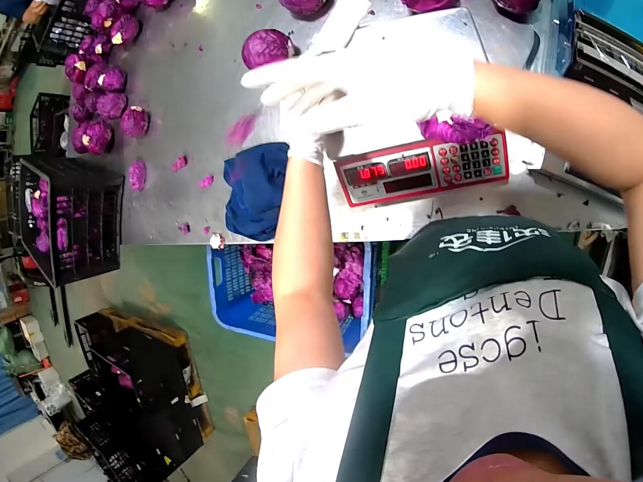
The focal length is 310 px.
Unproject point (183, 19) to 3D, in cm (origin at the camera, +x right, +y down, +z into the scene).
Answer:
(-41.8, -63.0, 67.1)

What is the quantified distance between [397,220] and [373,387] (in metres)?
0.403

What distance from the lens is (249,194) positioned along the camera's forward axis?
648 mm

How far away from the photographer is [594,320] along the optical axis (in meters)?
0.159

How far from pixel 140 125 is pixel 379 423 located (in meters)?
0.922

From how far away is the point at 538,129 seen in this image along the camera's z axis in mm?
178

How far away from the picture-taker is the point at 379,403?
213 mm

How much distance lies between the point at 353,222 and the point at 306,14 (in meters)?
0.465

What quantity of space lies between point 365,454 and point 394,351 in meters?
0.089

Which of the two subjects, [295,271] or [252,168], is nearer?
[295,271]

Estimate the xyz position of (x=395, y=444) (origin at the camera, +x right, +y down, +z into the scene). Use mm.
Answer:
(49, 144, 181)

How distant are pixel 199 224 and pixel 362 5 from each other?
24.76 inches

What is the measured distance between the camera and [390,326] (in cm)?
26.2

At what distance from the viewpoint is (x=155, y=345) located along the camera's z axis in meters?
1.808

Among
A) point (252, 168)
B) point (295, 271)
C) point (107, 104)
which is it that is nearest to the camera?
point (295, 271)

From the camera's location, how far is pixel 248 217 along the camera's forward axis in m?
0.687

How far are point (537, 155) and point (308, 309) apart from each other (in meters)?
0.483

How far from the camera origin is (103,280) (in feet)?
7.334

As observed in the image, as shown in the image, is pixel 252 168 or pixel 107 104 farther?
pixel 107 104

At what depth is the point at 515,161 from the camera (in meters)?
0.474

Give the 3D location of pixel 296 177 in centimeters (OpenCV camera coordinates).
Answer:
(-3.4, -8.6, 41.8)

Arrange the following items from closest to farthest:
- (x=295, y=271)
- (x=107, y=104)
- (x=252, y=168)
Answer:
(x=295, y=271) < (x=252, y=168) < (x=107, y=104)

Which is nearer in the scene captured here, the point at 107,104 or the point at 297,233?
the point at 297,233
